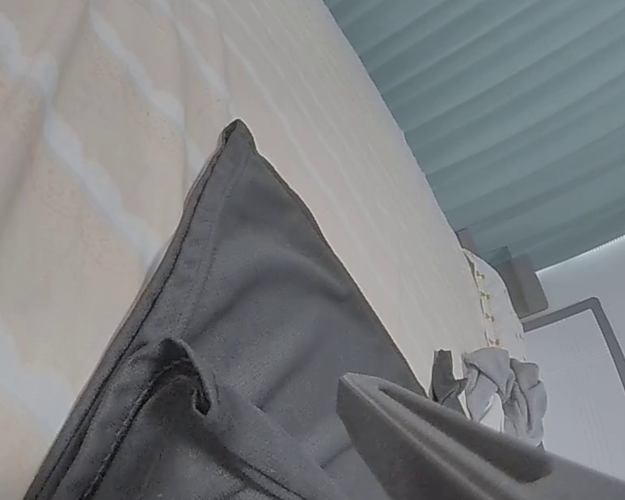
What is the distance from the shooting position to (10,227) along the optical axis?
106mm

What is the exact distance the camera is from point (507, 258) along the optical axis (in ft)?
6.871

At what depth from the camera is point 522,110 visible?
1682 millimetres

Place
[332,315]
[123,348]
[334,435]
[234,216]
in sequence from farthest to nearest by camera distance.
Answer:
1. [332,315]
2. [334,435]
3. [234,216]
4. [123,348]

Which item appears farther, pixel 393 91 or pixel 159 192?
pixel 393 91

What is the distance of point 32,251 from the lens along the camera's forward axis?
113 millimetres

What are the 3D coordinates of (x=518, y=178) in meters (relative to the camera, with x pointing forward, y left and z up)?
(1.872, -0.915, 0.277)

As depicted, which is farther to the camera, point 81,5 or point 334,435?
point 334,435

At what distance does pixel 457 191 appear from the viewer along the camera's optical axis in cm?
193.5

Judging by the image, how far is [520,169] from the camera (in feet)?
6.041

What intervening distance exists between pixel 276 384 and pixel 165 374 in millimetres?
84

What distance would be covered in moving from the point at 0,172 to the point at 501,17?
1798mm

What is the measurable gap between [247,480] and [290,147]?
10.47 inches

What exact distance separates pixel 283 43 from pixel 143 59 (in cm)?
32.7

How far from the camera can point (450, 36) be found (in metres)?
1.535

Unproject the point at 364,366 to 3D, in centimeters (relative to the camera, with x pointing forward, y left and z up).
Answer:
(33.0, -4.1, -8.6)

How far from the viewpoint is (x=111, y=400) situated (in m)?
0.122

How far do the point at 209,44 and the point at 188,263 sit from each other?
0.197 metres

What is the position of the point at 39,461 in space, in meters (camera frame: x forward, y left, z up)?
(0.097, 0.071, -0.064)

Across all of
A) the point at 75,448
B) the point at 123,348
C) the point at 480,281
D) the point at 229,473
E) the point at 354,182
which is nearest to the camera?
the point at 75,448

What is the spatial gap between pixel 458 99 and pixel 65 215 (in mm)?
1791

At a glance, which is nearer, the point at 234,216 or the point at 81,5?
the point at 81,5

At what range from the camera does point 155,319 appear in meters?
0.148
